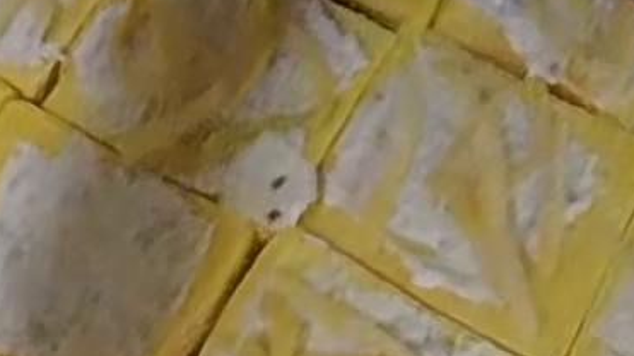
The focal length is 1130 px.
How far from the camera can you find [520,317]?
378 mm

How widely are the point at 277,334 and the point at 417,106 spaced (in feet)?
0.316

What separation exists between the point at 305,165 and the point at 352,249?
3.4 centimetres

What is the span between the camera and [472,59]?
409 mm

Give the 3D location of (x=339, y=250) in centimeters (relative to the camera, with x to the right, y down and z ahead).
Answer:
(0.8, 2.5, 38.9)

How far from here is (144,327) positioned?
383 millimetres

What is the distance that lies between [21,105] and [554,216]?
193 millimetres

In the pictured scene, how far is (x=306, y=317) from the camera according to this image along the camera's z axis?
0.379m

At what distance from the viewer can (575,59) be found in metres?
0.409

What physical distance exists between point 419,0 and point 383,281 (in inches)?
4.13

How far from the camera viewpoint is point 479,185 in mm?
391

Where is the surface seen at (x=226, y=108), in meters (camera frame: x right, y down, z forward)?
(-0.032, -0.024, 0.401)

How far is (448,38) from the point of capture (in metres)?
0.412

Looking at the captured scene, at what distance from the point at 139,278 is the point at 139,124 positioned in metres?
0.055

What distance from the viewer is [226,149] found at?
1.300ft

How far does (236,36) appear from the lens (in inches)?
16.14

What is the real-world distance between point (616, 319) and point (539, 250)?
0.035 meters

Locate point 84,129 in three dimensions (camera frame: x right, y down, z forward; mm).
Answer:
(-83, -17, 403)
